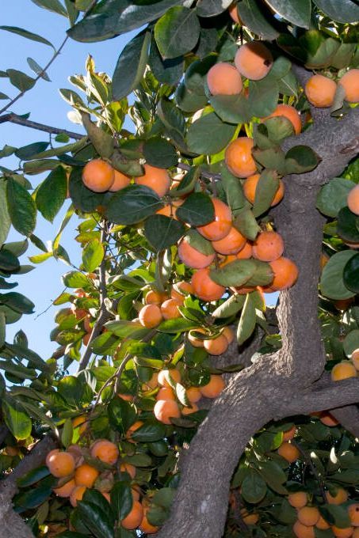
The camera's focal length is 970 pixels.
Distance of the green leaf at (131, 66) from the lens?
roughly 1.45 metres
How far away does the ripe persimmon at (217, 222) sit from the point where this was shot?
roughly 1.61 metres
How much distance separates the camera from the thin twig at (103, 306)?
roughly 2.49 metres
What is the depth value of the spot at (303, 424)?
roughly 2.63 metres
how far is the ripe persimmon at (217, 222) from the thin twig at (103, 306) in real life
roughly 0.93 metres
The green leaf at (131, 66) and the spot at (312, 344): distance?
roughly 0.69 metres
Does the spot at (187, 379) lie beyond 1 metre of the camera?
yes
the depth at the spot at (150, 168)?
roughly 1.65 metres
